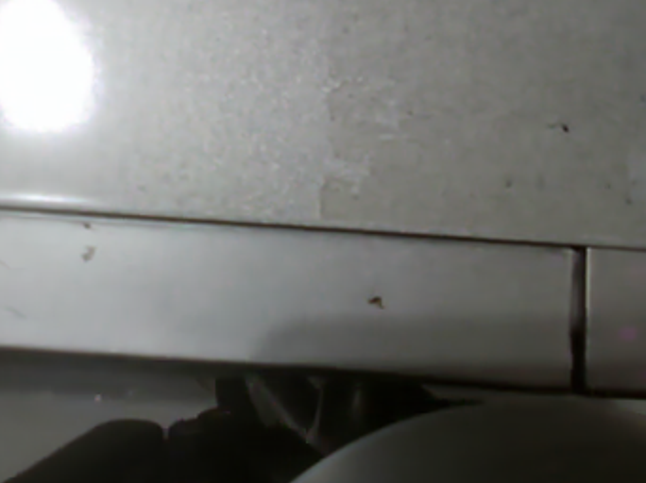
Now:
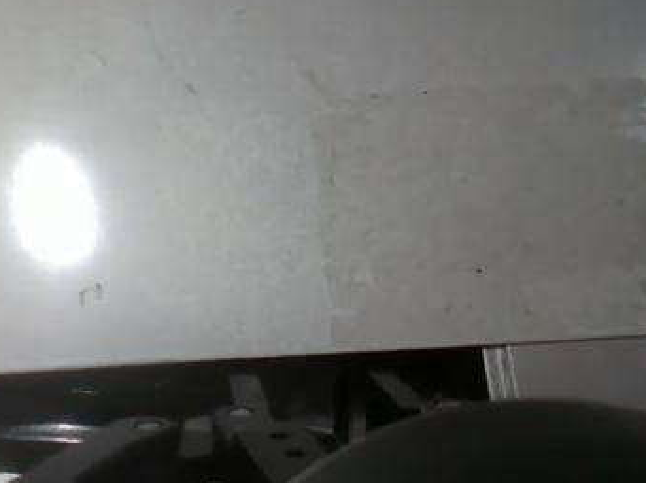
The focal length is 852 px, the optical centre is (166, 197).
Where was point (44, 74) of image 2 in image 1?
out of view
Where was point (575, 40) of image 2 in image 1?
out of view
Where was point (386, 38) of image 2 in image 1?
out of view
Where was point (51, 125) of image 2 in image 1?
out of view
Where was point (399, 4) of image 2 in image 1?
out of view
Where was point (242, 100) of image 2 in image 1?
out of view
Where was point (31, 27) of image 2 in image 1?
out of view
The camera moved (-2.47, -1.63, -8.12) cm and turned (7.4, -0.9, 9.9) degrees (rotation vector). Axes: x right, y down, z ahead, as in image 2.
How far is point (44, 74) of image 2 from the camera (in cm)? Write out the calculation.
Match in image 1: out of view, so can't triangulate
Estimated depth: about 23.6 cm
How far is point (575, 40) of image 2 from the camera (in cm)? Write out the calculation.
Match in image 1: out of view, so can't triangulate
Estimated depth: about 23.4 cm
